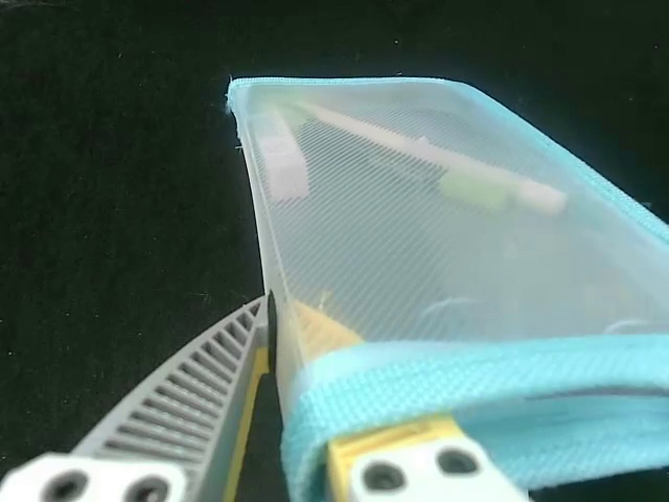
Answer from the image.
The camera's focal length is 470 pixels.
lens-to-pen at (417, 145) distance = 270 millimeters.
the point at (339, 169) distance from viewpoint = 251 millimeters.
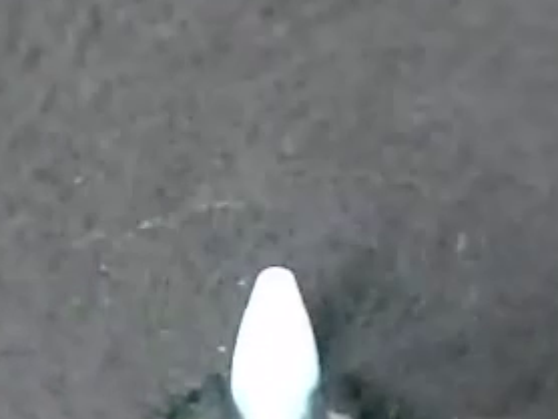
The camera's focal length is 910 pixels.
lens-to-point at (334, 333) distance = 141 millimeters.
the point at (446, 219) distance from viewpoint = 129 millimeters.
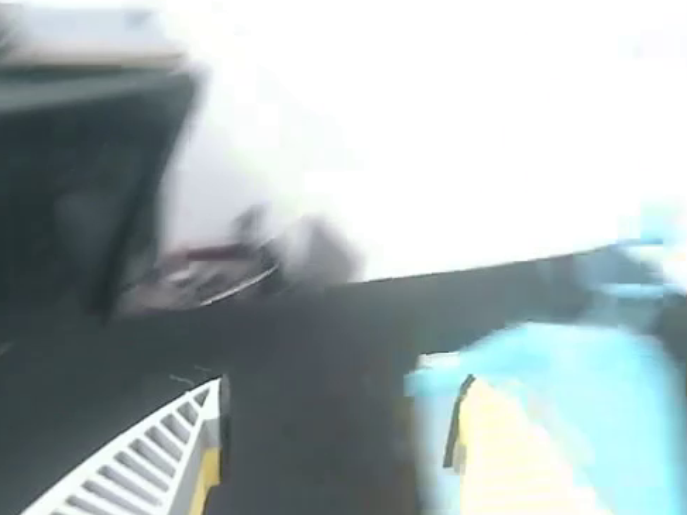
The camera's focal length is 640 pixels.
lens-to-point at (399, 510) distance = 438 millimeters.
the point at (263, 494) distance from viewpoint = 431 millimeters.
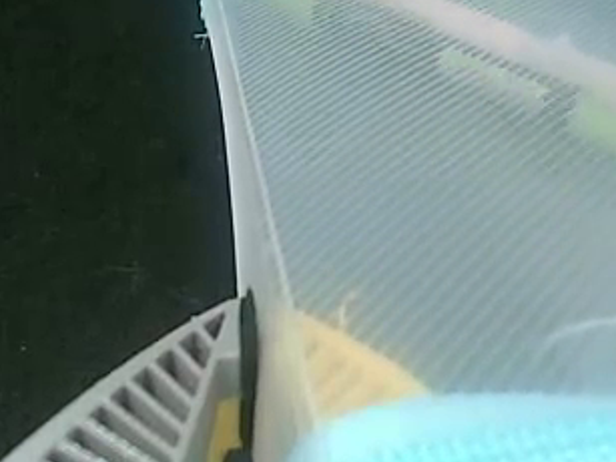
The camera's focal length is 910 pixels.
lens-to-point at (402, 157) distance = 209 millimeters.
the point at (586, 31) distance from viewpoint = 255 millimeters.
